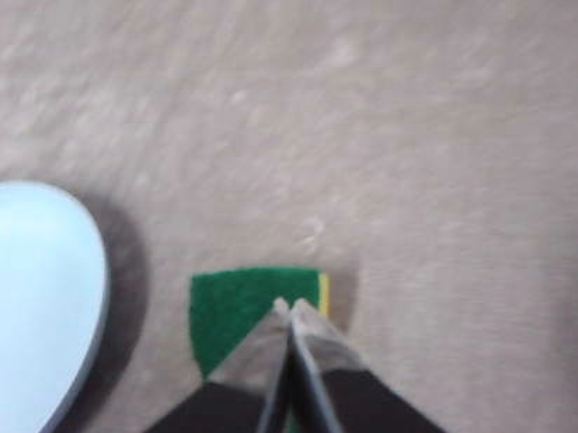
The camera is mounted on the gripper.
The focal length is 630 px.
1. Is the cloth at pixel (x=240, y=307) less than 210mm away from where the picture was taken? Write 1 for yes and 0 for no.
0
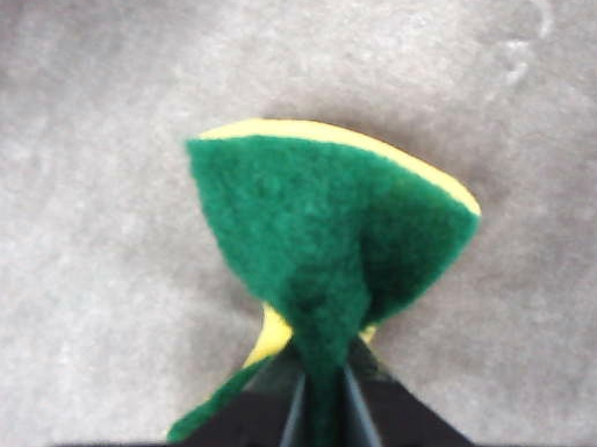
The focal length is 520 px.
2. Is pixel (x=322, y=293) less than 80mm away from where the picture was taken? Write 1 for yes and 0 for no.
0
